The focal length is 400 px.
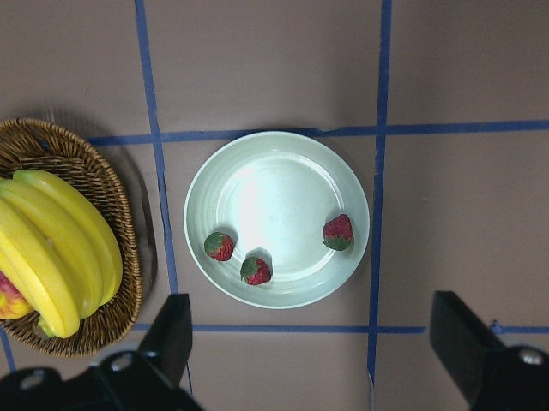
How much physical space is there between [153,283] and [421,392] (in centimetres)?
36.1

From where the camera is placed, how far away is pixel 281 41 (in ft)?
1.286

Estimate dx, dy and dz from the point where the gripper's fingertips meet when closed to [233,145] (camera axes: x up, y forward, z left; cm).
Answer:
(9.7, 24.6, 5.9)

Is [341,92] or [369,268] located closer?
[341,92]

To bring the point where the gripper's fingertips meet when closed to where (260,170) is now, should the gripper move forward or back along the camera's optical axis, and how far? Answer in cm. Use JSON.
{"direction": "forward", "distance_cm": 26.5}

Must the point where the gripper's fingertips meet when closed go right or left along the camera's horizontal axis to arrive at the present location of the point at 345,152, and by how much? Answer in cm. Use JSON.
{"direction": "right", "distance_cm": 5.6}

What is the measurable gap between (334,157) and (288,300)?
17.2 centimetres

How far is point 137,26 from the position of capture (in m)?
0.397

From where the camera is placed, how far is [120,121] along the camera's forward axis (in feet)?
1.402

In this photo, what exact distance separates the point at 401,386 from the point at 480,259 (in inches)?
7.55

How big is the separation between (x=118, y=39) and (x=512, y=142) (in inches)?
16.17

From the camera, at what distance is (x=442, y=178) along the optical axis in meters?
0.422

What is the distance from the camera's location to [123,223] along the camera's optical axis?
42.8cm

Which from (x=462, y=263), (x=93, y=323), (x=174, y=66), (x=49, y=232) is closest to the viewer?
(x=49, y=232)

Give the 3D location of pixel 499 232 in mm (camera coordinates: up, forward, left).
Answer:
(-31, 436, -237)

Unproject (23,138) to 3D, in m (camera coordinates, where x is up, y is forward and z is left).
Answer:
(0.069, 0.420, 0.271)

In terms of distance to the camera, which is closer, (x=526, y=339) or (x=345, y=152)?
(x=345, y=152)

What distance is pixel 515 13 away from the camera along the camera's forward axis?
37.0 cm

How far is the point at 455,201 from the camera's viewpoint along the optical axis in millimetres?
428

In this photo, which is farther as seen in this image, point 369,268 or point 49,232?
point 369,268

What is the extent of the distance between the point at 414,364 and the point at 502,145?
27.8 centimetres

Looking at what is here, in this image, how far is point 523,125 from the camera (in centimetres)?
40.0

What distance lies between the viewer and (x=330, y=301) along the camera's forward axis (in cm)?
47.6

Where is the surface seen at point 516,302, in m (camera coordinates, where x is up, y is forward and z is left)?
(-0.114, 0.460, -0.271)

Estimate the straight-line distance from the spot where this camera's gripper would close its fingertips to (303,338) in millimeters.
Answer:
358

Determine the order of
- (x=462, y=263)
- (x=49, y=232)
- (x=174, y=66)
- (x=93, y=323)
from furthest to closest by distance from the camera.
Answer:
(x=93, y=323) → (x=462, y=263) → (x=174, y=66) → (x=49, y=232)

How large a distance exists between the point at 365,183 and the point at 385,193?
0.94 inches
